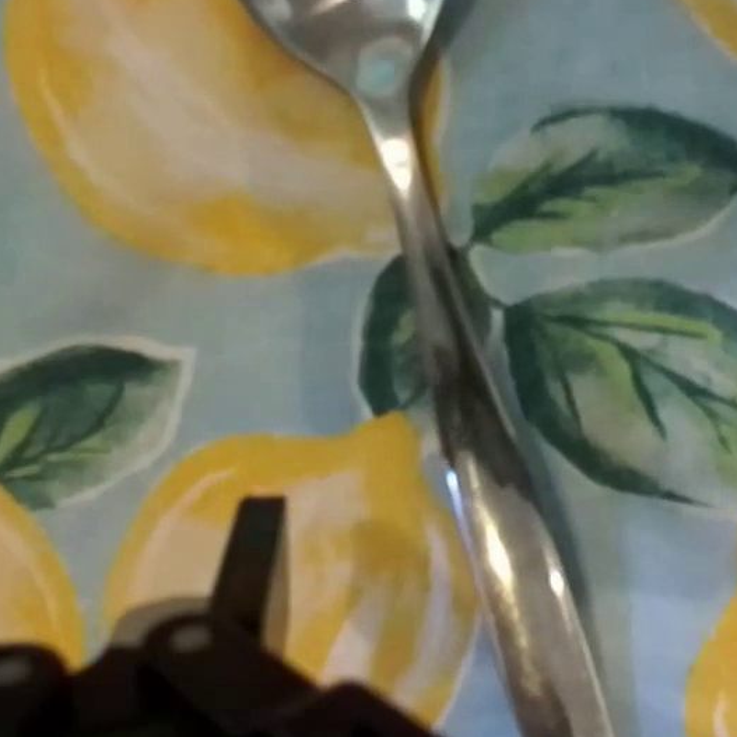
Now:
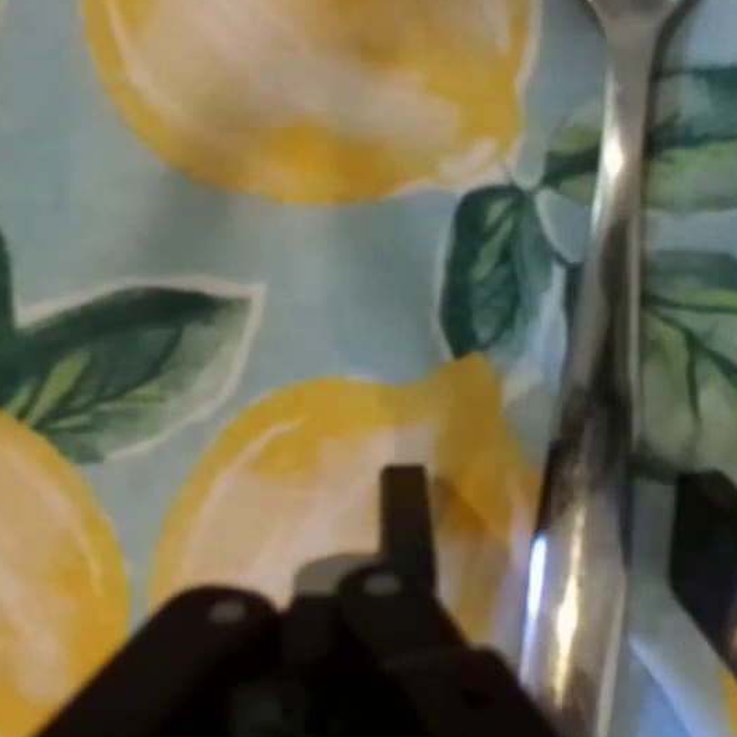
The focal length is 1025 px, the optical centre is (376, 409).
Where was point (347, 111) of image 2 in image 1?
[264, 184]
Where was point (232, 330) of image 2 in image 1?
[167, 389]
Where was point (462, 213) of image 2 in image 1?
[383, 281]
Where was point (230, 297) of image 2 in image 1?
[164, 359]
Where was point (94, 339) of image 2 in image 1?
[43, 393]
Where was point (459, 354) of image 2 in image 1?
[378, 413]
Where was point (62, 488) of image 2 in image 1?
[19, 532]
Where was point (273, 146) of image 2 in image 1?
[197, 217]
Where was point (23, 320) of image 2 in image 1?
out of view
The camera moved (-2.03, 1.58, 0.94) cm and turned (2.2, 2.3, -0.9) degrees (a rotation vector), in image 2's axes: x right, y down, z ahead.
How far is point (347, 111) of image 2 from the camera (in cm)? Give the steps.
Match in image 1: (264, 184)
Lens distortion: small
With the camera's turn undone = (264, 184) rotated by (-2.2, -2.3, 0.9) degrees = (226, 222)
Parallax in x = 226 - 347 = -121 px
Pixels from centre = 226 - 376 = -150 px
Depth = (focal length · move right - pixels from centre · move ahead) / parallax = (1025 · (-2.03) - (-150) · 0.94) / (-121) = (-2080.75 - (-141)) / (-121) = -1939.75 / (-121) = 16.0 cm
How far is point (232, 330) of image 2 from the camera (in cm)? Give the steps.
Match in image 1: (167, 389)
Lens distortion: small
With the camera's turn undone = (167, 389) rotated by (-2.2, -2.3, 0.9) degrees = (124, 425)
Parallax in x = 124 - 232 = -108 px
Pixels from centre = 124 - 376 = -252 px
Depth = (focal length · move right - pixels from centre · move ahead) / parallax = (1025 · (-2.03) - (-252) · 0.94) / (-108) = (-2080.75 - (-236.88)) / (-108) = -1843.87 / (-108) = 17.1 cm
